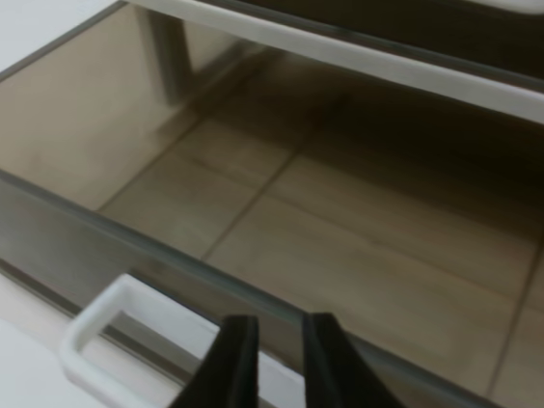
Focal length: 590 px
> Let me know whether pixel column 181, row 327 is farther from the camera than 33 centimetres. Write 1 for yes and 0 for no.
0
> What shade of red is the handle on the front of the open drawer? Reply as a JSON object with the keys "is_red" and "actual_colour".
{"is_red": false, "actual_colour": "white"}
> Based on this photo, what's the distance between pixel column 58, row 150 and pixel column 181, row 327, in centimeters?
~14.1 centimetres
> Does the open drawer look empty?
Yes, it looks empty.
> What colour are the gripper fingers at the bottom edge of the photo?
Black
> closest to cam between pixel column 444, row 398 and the drawer at column 340, row 244?
pixel column 444, row 398
> Can you measure the drawer at column 340, row 244 to pixel column 470, row 303, in centimeters?
~6.5 centimetres
